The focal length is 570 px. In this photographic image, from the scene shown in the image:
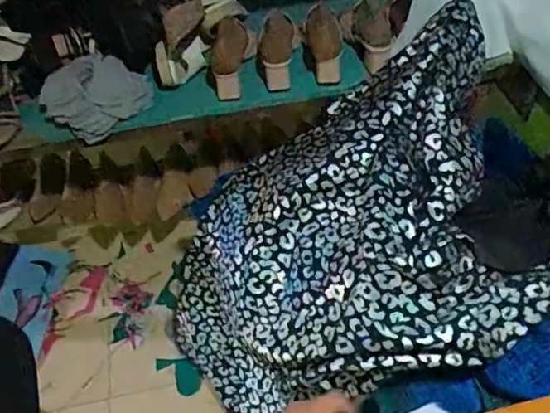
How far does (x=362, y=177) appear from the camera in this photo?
0.96 meters

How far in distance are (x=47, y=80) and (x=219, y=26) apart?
35.8 centimetres

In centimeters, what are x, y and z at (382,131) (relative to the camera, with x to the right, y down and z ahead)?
(18.1, -12.7, 96.4)

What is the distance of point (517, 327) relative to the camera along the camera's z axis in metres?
0.84

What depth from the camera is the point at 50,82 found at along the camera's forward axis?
1.11 metres

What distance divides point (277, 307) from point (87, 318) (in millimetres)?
780

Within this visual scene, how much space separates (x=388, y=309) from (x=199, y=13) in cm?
68.8

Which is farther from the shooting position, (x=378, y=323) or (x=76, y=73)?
(x=76, y=73)

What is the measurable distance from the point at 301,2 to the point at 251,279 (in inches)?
25.35

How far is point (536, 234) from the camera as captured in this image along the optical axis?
0.92 m

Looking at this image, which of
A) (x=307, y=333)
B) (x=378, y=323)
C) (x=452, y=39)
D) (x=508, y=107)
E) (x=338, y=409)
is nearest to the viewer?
(x=338, y=409)

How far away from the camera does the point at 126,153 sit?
1.50 metres

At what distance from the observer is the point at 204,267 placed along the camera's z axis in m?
1.28

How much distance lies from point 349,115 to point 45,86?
596 millimetres

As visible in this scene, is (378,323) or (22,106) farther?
(22,106)

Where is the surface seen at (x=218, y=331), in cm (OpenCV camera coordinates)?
(-13.0, 28.7, 131.0)

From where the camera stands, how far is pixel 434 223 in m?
0.90

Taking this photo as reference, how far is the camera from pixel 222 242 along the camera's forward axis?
1.18 m

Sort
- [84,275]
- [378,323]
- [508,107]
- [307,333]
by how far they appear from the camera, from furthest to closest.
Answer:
1. [84,275]
2. [508,107]
3. [307,333]
4. [378,323]

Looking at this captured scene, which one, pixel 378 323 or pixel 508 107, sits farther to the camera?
pixel 508 107

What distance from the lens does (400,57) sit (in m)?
1.08

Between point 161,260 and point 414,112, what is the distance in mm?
953

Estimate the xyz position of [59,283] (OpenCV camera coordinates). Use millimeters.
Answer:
(-661, 235, 1744)
